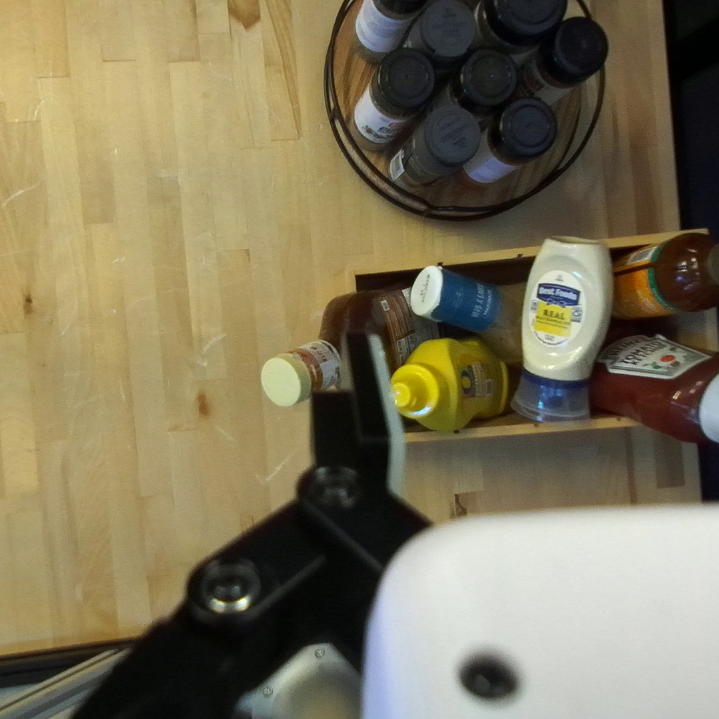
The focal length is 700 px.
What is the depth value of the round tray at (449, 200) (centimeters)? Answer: Looks like 61.8 cm.
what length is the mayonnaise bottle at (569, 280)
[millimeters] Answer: Roughly 138 mm at its longest.
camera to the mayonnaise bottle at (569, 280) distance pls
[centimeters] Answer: 50.9 cm or so.
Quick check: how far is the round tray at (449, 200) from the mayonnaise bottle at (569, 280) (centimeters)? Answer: About 14.9 cm.
